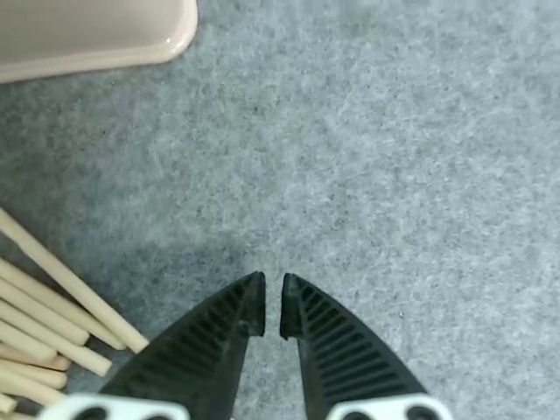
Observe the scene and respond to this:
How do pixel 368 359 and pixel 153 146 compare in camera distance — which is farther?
pixel 153 146

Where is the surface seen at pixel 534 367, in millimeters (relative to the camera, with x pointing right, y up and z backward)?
(90, -58, -145)

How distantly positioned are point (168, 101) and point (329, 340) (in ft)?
0.358

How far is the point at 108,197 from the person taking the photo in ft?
0.486

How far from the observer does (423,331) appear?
0.480 feet

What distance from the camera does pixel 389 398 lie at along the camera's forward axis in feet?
0.252

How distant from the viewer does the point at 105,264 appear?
0.146 meters

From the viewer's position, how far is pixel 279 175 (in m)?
0.150

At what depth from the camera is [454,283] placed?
0.486 feet

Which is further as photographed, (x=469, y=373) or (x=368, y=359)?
(x=469, y=373)

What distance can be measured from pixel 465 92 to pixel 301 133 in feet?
0.217

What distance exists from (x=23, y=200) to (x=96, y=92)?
4.9cm

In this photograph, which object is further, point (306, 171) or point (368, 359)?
point (306, 171)

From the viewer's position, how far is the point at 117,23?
0.429ft

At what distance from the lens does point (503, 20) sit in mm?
158

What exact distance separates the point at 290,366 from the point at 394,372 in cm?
6.7

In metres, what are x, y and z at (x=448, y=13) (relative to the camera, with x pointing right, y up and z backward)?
(0.063, 0.079, -0.158)

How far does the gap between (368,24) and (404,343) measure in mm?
124

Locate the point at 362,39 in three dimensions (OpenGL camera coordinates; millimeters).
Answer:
(28, 67, -156)

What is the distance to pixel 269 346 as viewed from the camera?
0.145 meters
